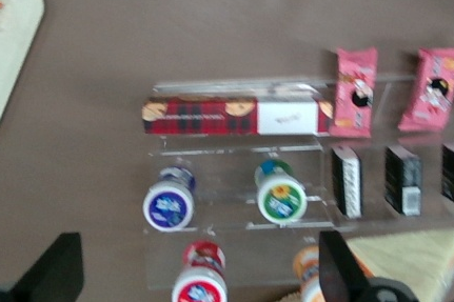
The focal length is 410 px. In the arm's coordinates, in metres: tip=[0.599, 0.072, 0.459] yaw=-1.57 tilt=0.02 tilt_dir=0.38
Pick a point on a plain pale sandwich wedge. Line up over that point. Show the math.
Plain pale sandwich wedge: pixel (415, 257)
Spot straight below the gripper: (225, 108)
Offset right in the picture ≈ 0.207 m
Offset up in the picture ≈ -0.159 m
Picture right, in the arm's axes = (cos(yaw), sin(yaw)) = (cos(-1.57), sin(-1.57)) = (0.001, -1.000)
Picture up, in the arm's axes = (-sin(yaw), cos(yaw)) = (1.000, 0.001)
Move = offset right × picture right + offset up × picture up = 0.207 × (0.001, -1.000) + (-0.159) × (1.000, 0.001) = (-0.159, -0.207) m
New position = tip + move = (0.599, 0.072) + (-0.159, -0.207) = (0.440, -0.135) m
Length of the move = √((-0.159)² + (-0.207)²) = 0.261 m
Lined up before moving (within 0.02 m)? 0.261 ≥ 0.02, so no
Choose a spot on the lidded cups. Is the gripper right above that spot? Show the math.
Lidded cups: pixel (200, 296)
Spot straight below the gripper: (225, 108)
Offset right in the picture ≈ -0.026 m
Offset up in the picture ≈ -0.175 m
Picture right, in the arm's axes = (cos(yaw), sin(yaw)) = (cos(-1.57), sin(-1.57)) = (0.001, -1.000)
Picture up, in the arm's axes = (-sin(yaw), cos(yaw)) = (1.000, 0.001)
Move = offset right × picture right + offset up × picture up = -0.026 × (0.001, -1.000) + (-0.175) × (1.000, 0.001) = (-0.175, 0.026) m
New position = tip + move = (0.599, 0.072) + (-0.175, 0.026) = (0.424, 0.098) m
Length of the move = √((-0.175)² + 0.026²) = 0.177 m
Lined up (within 0.02 m)? 0.177 ≥ 0.02, so no
